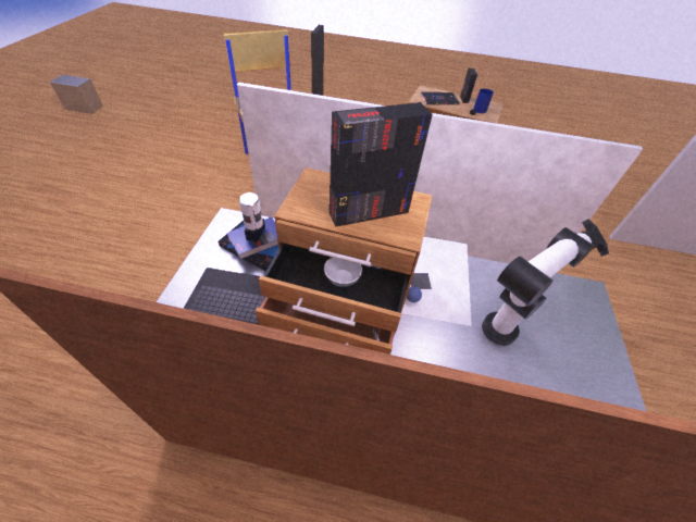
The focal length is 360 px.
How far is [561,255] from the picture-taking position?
40.11 inches

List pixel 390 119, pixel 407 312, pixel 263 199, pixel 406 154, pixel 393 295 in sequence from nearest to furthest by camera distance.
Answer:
pixel 390 119 → pixel 406 154 → pixel 393 295 → pixel 407 312 → pixel 263 199

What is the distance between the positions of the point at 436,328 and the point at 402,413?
1.699 feet

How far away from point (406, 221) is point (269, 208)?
1202mm

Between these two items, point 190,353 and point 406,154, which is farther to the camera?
point 406,154

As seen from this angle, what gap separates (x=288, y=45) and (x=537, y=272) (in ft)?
7.646

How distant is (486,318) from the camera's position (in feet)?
4.012

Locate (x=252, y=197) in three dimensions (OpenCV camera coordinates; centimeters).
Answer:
(-32.6, -21.8, 124.1)

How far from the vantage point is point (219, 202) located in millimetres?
2502

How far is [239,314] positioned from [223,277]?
6.90 inches

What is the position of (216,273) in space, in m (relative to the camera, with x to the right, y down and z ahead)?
(-0.473, 0.045, 1.307)

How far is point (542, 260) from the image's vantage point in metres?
0.962

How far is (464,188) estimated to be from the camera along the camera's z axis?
5.374 ft

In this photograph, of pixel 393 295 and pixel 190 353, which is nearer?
pixel 190 353

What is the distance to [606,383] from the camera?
1.131 metres

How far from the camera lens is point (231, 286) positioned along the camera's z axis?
127.3 cm

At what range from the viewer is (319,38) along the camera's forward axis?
2468 millimetres

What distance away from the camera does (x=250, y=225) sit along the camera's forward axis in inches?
50.64

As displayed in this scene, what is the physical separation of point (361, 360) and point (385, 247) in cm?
35.6

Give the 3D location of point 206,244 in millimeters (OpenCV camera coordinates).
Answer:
(-554, -66, 1413)

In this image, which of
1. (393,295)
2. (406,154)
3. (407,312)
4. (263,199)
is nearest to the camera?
(406,154)

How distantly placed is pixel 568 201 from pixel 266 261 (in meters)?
1.307
